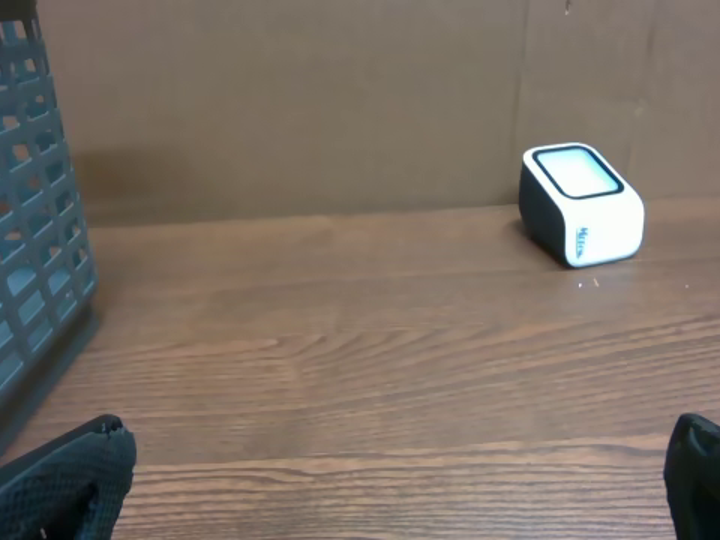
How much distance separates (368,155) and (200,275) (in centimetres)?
24.5

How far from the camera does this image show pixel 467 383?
0.345 meters

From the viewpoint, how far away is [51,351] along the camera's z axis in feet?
1.235

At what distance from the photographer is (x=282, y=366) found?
37.6 cm

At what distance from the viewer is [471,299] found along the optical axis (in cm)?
43.6

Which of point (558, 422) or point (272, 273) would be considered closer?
point (558, 422)

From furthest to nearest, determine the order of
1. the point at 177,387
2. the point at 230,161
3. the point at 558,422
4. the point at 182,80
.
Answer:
the point at 230,161 → the point at 182,80 → the point at 177,387 → the point at 558,422

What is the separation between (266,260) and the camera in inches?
21.00

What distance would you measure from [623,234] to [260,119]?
42.4 cm

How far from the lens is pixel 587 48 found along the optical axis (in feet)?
1.734

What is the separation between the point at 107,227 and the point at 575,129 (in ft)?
2.008

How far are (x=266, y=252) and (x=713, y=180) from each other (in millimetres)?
563

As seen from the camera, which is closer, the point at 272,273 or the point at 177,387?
the point at 177,387

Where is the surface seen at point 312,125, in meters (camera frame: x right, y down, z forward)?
(-0.056, -0.174, 0.590)

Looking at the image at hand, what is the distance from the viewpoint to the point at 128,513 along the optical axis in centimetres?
27.7

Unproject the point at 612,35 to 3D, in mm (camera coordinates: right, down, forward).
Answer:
(280, -260, 520)

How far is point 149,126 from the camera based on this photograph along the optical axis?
60.3 centimetres

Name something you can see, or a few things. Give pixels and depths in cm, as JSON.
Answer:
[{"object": "scanner", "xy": [584, 203], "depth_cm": 45.1}, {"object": "brown cardboard wall", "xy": [356, 104], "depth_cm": 57.5}]
